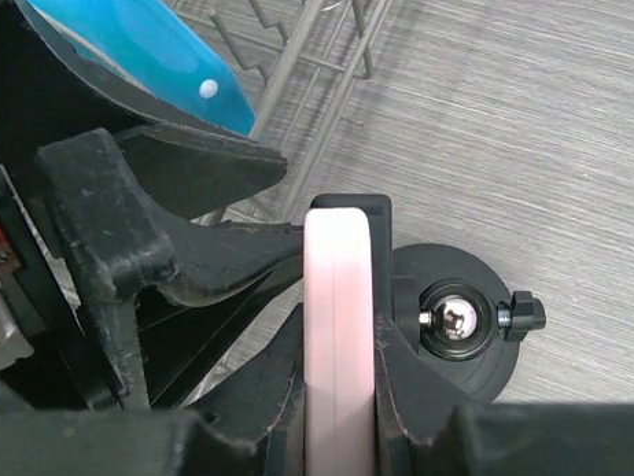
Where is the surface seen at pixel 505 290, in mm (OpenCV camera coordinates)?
(116, 32, 321)

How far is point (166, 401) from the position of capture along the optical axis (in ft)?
0.45

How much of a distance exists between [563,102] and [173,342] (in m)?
0.31

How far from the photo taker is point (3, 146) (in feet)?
0.37

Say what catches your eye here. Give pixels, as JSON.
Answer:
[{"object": "phone stand", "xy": [470, 277]}]

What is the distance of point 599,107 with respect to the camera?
344 millimetres

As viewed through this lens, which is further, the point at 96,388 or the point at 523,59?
the point at 523,59

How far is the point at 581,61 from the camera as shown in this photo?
352 mm

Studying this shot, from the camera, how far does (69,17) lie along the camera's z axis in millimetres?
180

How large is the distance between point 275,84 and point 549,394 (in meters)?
0.25

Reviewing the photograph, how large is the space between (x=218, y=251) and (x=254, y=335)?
9.71 inches

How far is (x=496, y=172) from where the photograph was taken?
348 mm

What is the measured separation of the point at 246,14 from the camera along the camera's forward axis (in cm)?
40.4

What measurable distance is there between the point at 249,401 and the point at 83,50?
153 mm

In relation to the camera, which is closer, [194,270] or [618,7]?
[194,270]

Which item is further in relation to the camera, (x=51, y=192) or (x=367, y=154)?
(x=367, y=154)

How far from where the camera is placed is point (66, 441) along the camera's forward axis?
3.4 centimetres

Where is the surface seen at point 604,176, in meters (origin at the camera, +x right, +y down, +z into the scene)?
(0.185, -0.040, 0.335)
